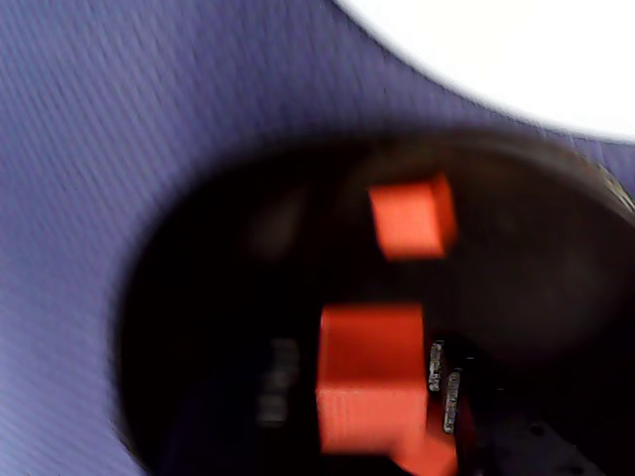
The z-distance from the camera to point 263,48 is 7 inches.
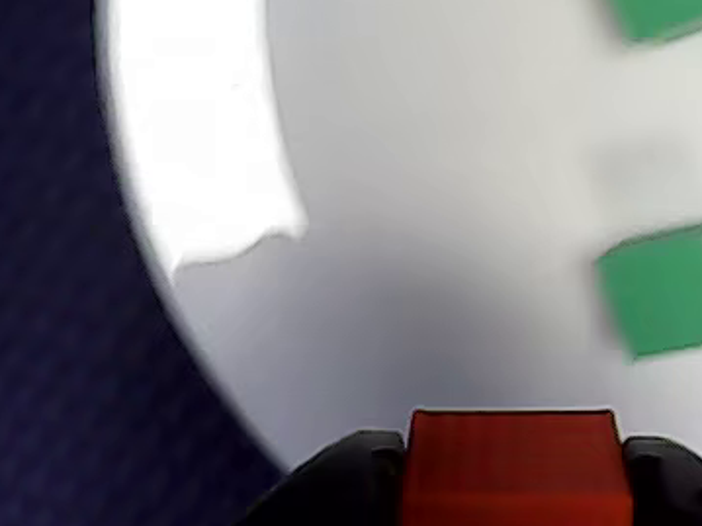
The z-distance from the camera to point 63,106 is 10 inches.
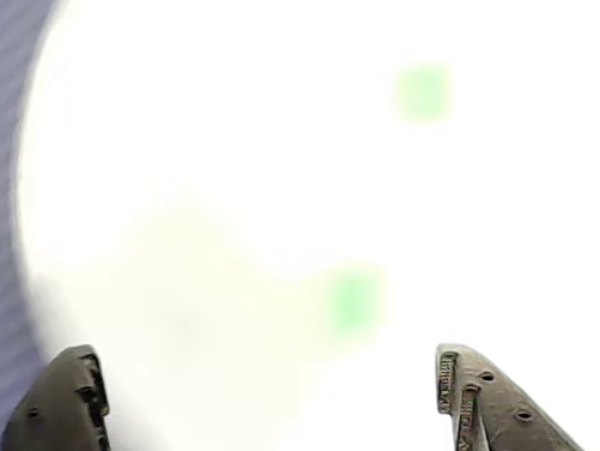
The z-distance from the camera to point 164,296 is 9 inches.
